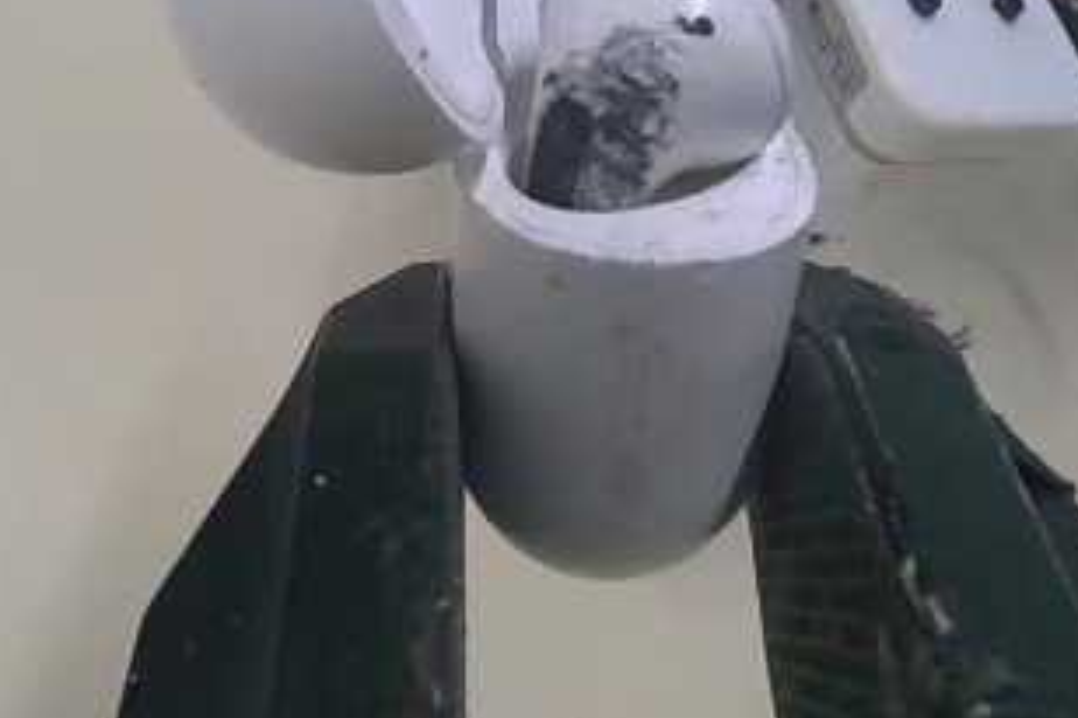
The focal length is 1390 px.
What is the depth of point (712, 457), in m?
0.08
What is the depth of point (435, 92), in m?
0.07
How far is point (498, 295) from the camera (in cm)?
7.4
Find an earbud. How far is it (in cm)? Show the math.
Pixel: (663, 82)
Edge pixels: (537, 70), (789, 70)
Size in pixels = 789 − 537 = 252 px
Real size ≈ 1.3 cm
Distance from the camera = focal length × real size ÷ size in pixels = 1390 × 1.3 ÷ 252 = 7.2 cm
